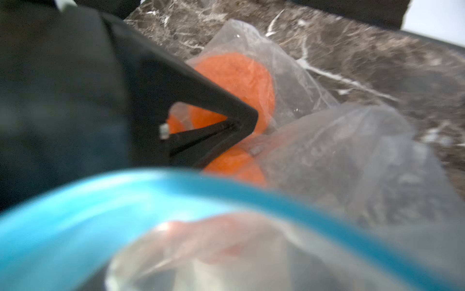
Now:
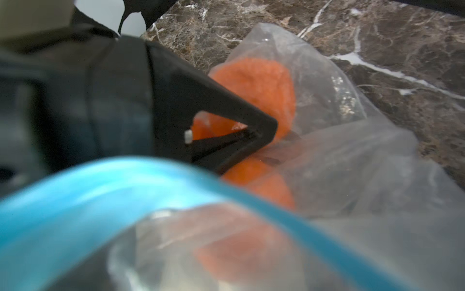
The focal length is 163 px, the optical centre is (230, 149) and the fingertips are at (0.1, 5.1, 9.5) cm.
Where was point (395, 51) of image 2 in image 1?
[334, 57]
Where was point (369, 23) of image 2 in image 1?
[313, 32]
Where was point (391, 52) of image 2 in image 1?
[331, 58]
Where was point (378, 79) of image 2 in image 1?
[322, 82]
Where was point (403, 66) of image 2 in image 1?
[340, 70]
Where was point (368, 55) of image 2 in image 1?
[314, 60]
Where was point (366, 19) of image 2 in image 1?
[310, 29]
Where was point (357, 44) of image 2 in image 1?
[304, 50]
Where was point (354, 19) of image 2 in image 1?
[301, 29]
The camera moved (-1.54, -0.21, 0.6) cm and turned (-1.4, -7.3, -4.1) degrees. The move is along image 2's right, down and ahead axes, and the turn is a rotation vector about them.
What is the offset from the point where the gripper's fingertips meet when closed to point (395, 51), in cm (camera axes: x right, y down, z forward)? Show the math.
In image 1: (334, 57)
Lens distortion: small
Corrected for the turn = (334, 57) rotated by (1.4, 7.3, 4.1) degrees = (375, 51)
Disparity in x = 375 - 395 = -20 px
Pixels from centre = 375 - 230 = 145 px
Depth = (focal length · move right - pixels from centre · move ahead) / disparity = (163 · (-1.54) - 145 · 0.6) / (-20) = (-251.02 - 87) / (-20) = -338.02 / (-20) = 16.9 cm
Right of the camera ≈ 17.2 cm
Down from the camera ≈ -9.5 cm
Offset = (right, down, depth) - fingertips = (17.2, -9.5, 16.9) - (0.1, 5.1, 9.5) = (17.1, -14.6, 7.4) cm
Is that point where the fingertips would close? no
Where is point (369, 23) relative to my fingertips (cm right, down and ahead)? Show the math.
In image 1: (313, 32)
Lens distortion: small, but non-square pixels can throw off triangulation
Depth ≈ 18.4 cm
Right of the camera ≈ 15.8 cm
Down from the camera ≈ -13.3 cm
Offset = (right, down, depth) - fingertips = (15.8, -13.3, 18.4) - (0.1, 5.1, 9.5) = (15.7, -18.4, 8.9) cm
Is that point where the fingertips would close? no
